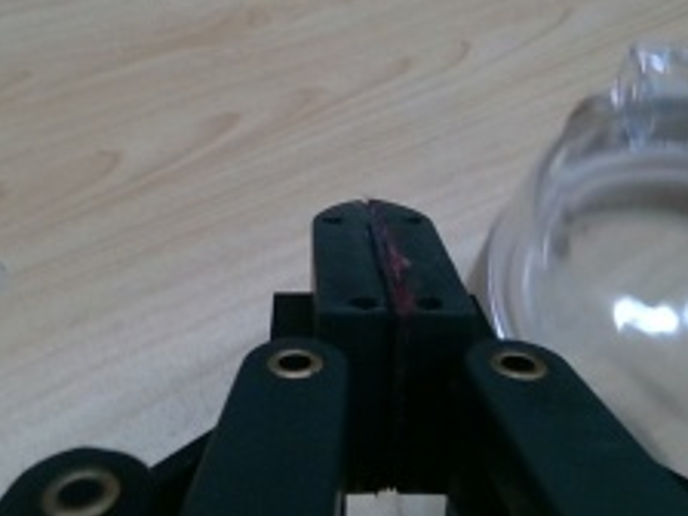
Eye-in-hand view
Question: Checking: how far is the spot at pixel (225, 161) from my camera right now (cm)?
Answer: ~24.8 cm

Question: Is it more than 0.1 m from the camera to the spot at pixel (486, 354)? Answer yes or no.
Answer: no

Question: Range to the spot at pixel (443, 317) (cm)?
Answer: ~8.3 cm

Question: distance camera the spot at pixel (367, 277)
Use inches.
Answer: ~3.6 in

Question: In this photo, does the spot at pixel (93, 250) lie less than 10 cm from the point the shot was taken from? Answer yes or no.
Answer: no

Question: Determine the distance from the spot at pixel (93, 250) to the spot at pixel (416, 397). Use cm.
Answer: ~16.4 cm

